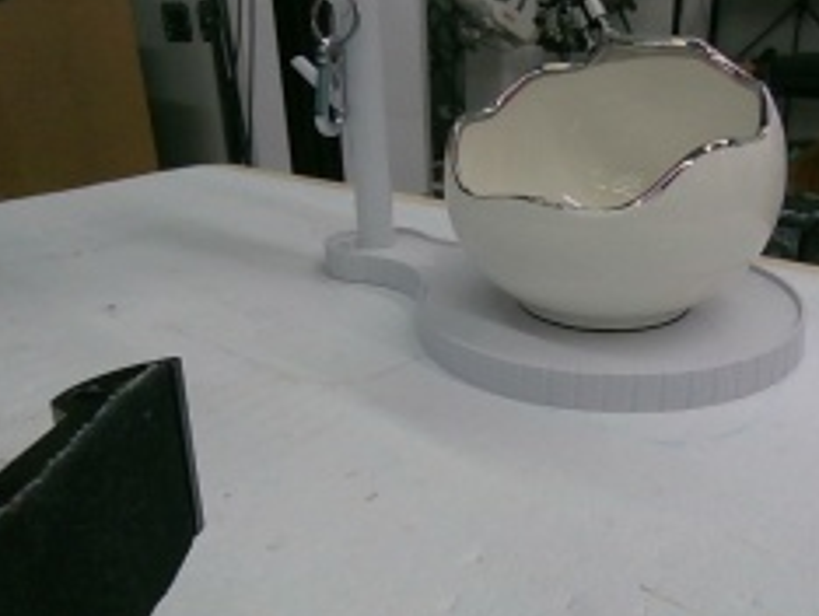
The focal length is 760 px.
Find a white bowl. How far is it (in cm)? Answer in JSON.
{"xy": [617, 166], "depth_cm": 35.1}
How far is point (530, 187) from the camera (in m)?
0.345
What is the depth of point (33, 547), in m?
0.060
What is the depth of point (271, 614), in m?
0.185
